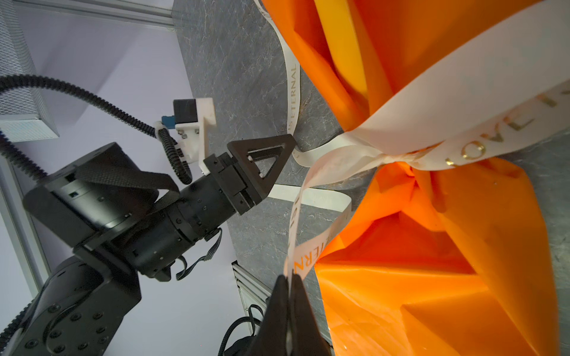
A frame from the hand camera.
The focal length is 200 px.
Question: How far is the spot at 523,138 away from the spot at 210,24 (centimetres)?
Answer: 47.6 cm

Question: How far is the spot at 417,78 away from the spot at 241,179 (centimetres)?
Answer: 16.3 cm

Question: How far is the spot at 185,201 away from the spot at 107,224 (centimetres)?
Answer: 6.0 cm

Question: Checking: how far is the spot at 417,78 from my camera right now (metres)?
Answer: 0.082 m

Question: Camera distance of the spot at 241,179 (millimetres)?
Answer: 203 mm

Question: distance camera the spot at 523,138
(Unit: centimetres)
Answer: 8.6 cm

